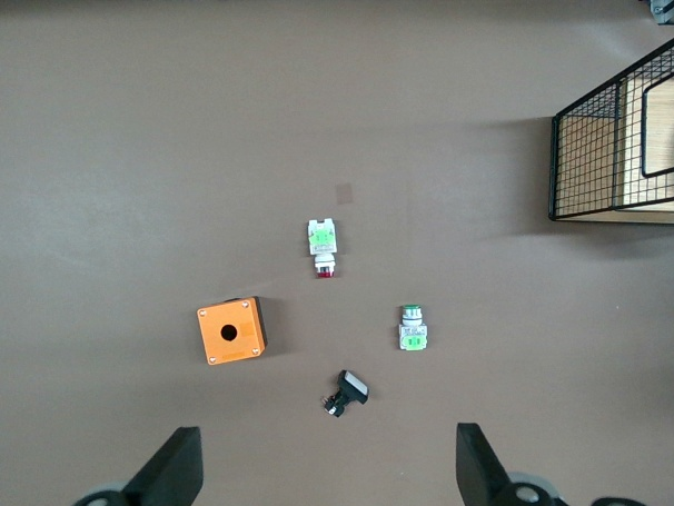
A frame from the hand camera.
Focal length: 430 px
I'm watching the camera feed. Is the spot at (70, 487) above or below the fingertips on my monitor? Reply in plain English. In the shot, the spot at (70, 487) is below the fingertips.
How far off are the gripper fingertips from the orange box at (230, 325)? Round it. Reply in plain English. Right now, the orange box at (230, 325) is 44 centimeters from the gripper tips.
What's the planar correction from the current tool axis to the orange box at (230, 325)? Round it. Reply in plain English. Aligning the claw with the orange box at (230, 325) in the tool frame takes 16 centimeters to the left and 5 centimeters down.
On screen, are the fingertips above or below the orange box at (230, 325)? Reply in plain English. In the photo, the fingertips are below the orange box at (230, 325).
